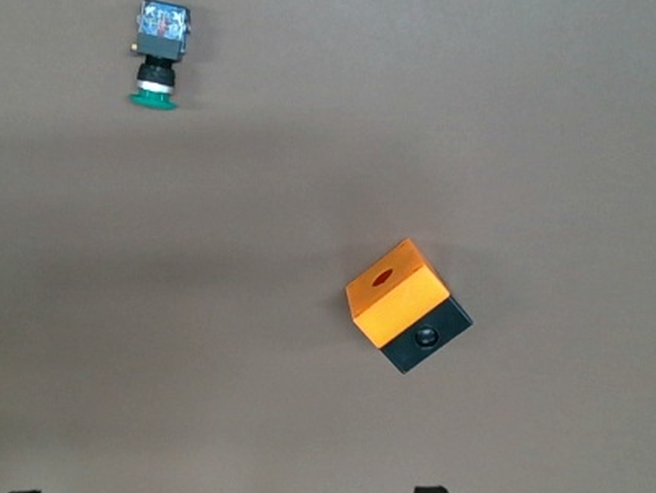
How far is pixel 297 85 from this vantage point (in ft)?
1.687

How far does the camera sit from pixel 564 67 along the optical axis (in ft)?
1.714

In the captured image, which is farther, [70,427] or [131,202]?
[70,427]

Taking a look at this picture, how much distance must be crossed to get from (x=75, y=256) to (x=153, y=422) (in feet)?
0.601

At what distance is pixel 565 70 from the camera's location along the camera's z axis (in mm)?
523

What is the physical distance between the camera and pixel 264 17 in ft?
1.631

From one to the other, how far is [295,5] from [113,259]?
0.871 ft

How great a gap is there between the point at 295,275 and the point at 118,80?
223mm

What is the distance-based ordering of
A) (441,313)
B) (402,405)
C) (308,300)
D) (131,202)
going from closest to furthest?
(441,313) → (131,202) → (308,300) → (402,405)

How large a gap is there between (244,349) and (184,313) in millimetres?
66

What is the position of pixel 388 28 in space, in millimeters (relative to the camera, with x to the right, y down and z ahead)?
(46, -171, 505)

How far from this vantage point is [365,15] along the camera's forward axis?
0.501 metres

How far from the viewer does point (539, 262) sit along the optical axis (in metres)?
0.573

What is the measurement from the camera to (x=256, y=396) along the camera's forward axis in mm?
602

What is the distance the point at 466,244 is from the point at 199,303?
0.244m

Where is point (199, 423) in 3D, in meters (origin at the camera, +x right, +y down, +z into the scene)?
(-0.127, 0.175, 0.608)

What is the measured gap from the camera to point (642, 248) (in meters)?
0.574

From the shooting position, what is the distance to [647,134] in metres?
0.543

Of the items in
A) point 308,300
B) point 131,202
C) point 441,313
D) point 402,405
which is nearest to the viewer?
point 441,313

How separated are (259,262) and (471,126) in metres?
0.212

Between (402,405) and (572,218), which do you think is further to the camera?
(402,405)

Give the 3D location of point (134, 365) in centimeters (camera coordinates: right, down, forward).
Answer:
(-18.5, 11.4, 58.4)

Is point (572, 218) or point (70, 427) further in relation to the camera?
point (70, 427)
